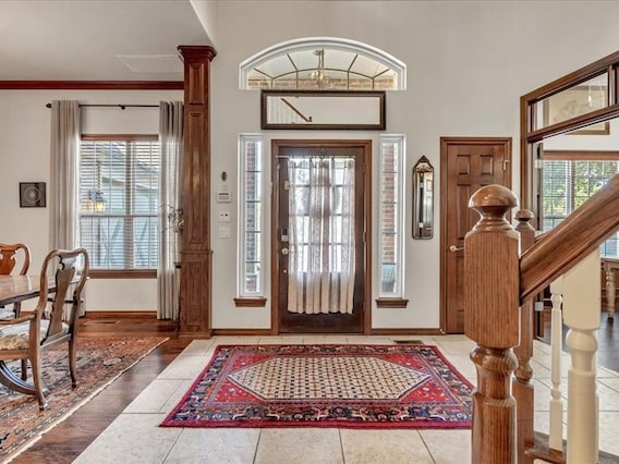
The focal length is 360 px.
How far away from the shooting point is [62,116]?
15.4 ft

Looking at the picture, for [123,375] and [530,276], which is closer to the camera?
[530,276]

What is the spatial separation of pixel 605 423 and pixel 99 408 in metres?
3.25

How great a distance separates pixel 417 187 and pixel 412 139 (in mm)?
544

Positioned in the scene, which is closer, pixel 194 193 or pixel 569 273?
pixel 569 273

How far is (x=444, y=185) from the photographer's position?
158 inches

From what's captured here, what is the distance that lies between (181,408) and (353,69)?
381 cm

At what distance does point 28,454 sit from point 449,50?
16.2 feet

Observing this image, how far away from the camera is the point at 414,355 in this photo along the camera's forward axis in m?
3.36

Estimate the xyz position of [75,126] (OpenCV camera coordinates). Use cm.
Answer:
(-307, -138, 471)

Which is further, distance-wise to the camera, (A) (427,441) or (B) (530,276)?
(A) (427,441)

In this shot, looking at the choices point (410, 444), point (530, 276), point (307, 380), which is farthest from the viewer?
point (307, 380)

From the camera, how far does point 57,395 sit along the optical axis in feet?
8.52

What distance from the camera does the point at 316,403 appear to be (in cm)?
245

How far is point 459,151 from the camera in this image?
404 centimetres

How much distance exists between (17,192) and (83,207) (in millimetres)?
885

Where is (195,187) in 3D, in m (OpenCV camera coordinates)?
(-1.24, -0.48, 3.90)

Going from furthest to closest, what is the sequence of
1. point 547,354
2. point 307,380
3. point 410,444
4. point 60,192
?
point 60,192, point 547,354, point 307,380, point 410,444

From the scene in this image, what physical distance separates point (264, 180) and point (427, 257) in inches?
80.5

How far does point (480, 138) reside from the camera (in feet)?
13.1

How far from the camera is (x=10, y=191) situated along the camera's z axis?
4.84 metres

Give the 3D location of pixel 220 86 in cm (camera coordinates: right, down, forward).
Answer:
(-99, -162, 398)

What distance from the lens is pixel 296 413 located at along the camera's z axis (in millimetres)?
2326
